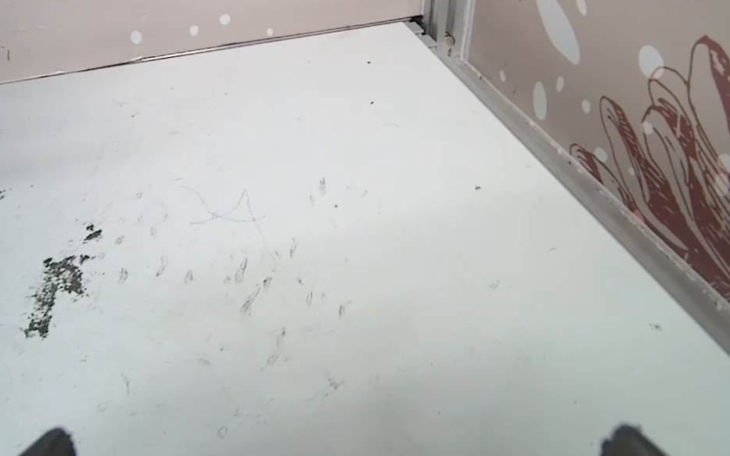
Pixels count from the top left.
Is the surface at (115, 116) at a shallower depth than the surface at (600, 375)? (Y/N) N.
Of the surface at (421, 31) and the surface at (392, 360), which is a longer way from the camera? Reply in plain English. That would be the surface at (421, 31).
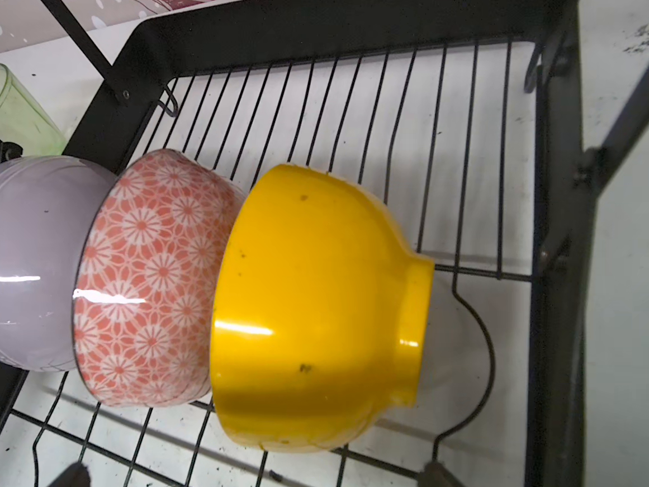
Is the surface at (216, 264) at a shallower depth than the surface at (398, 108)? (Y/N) Y.
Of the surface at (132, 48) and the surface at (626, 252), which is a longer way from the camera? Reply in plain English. That would be the surface at (132, 48).
